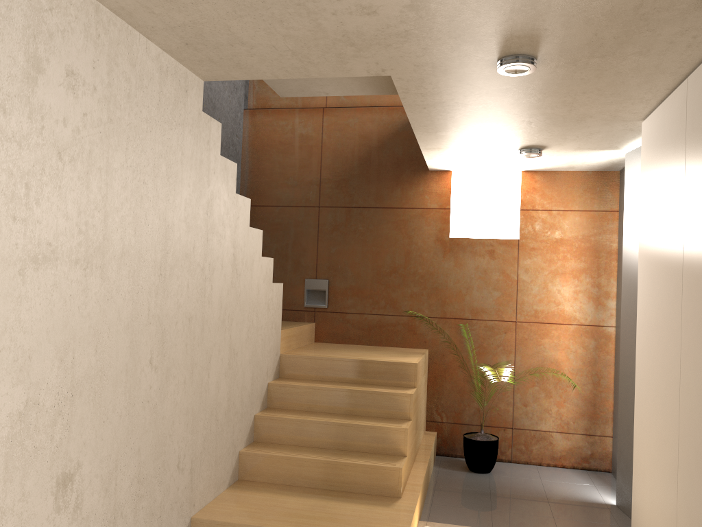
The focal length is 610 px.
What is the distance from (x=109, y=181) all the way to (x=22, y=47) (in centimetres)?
61

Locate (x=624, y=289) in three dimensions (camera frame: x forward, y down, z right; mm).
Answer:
(4285, 181, 1930)

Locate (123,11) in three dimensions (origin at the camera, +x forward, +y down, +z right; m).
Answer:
(2.40, -1.00, -0.90)

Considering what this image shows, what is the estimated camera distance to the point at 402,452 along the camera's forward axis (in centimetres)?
393

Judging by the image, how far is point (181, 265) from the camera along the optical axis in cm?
305

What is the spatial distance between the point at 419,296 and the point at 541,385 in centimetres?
129

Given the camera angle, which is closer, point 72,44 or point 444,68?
point 72,44

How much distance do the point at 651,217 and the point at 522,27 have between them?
1.52m

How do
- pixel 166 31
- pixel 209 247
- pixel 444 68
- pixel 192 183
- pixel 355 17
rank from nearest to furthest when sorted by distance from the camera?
pixel 355 17
pixel 166 31
pixel 444 68
pixel 192 183
pixel 209 247

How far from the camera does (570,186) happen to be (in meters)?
5.21

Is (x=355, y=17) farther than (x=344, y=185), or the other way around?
(x=344, y=185)

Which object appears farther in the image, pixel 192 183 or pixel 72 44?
pixel 192 183

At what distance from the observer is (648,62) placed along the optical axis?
271 centimetres

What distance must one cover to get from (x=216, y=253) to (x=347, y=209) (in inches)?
90.9

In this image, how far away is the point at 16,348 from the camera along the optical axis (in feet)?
6.46

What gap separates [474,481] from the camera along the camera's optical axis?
4.70 m

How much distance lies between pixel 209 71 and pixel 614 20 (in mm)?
1878

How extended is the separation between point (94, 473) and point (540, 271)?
395 cm

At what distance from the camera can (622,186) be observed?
503cm

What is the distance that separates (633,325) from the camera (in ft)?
13.5

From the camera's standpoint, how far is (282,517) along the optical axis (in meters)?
3.29

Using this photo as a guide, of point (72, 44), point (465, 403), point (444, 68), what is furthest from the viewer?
point (465, 403)

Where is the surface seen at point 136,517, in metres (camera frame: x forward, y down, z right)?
(2.72, 1.14, -0.96)
